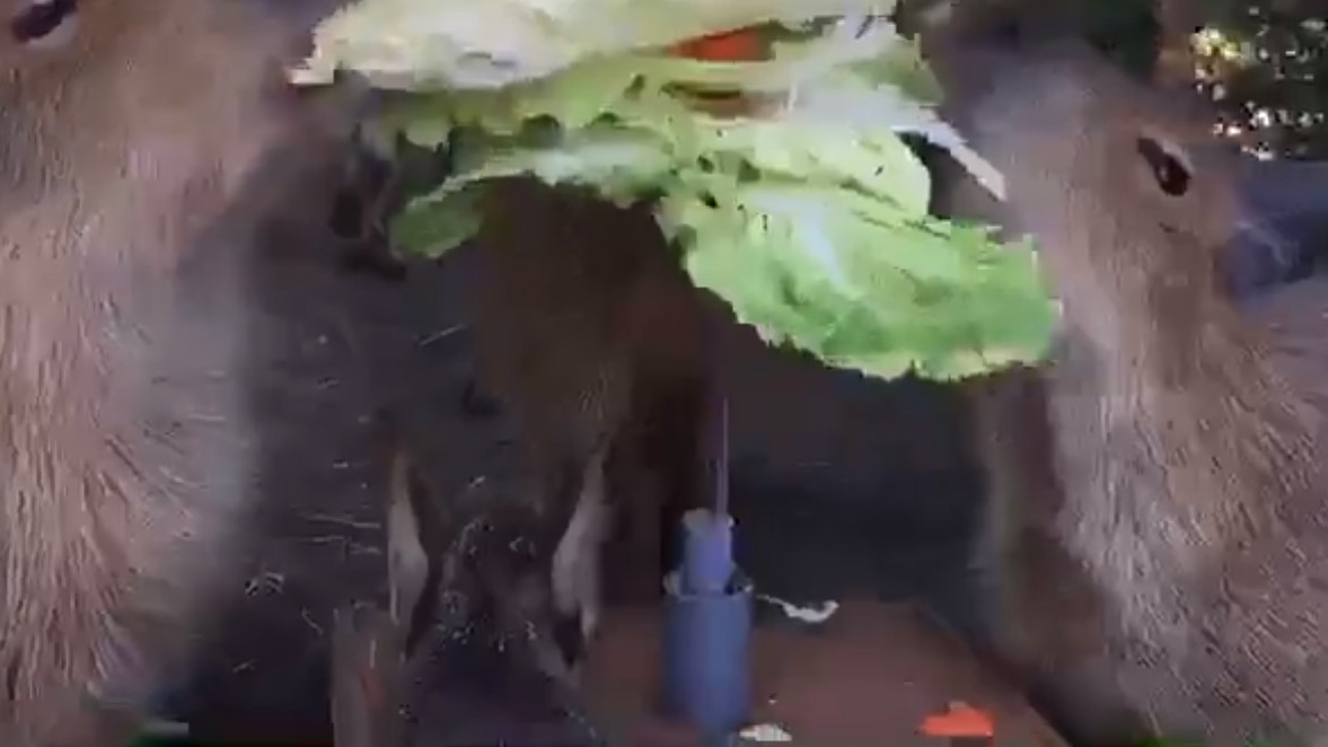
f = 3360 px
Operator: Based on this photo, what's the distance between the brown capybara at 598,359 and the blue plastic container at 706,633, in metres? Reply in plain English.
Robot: ~0.18 meters
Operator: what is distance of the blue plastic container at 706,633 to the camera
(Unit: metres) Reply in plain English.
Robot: I'd estimate 2.04 meters.
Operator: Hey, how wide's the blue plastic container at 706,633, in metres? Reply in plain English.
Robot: Close to 0.05 meters.
